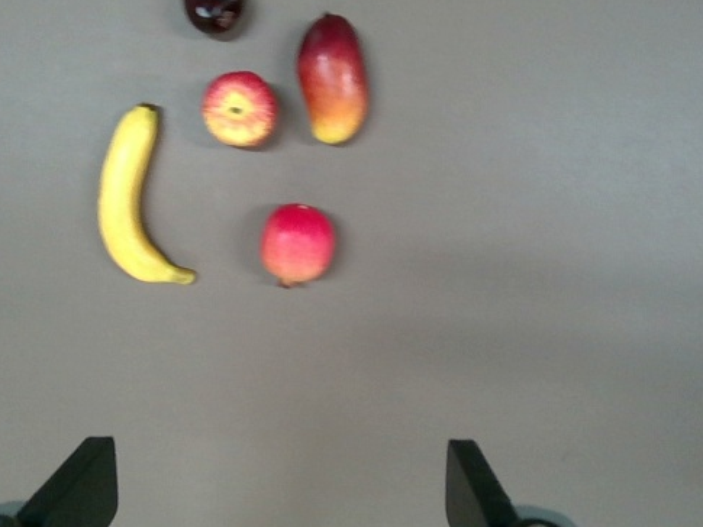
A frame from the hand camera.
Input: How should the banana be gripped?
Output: Grip it gently around the middle so it doesn't bruise.
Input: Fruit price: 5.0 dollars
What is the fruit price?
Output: The fruit price is 5.0 dollars.
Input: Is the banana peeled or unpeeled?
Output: Unpeeled
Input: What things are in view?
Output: Banana, mango, peach or apple, pomegranate, dark round fruit, gripper fingers
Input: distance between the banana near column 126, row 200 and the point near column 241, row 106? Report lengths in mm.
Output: 158 mm.
